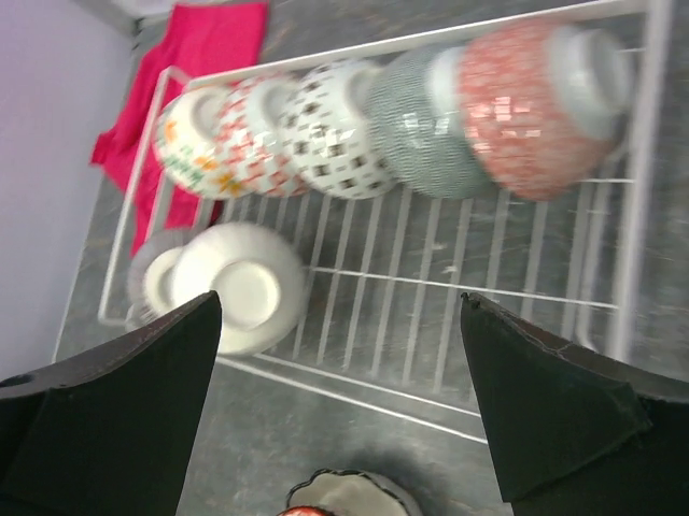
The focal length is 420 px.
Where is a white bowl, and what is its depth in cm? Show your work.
Location: (324, 124)
Edge pixels: (326, 64), (342, 197)
Size in pixels = √((342 − 326)² + (197 − 64)²) = 134 px
Actual size ≈ 9.9 cm
Distance from the camera = focal length × actual size / size in pixels = 420 × 9.9 / 134 = 31.0 cm
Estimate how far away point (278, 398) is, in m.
0.432
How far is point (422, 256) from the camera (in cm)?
38.4
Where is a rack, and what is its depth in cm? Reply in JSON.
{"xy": [391, 260], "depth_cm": 39.9}
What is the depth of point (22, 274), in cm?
65.9
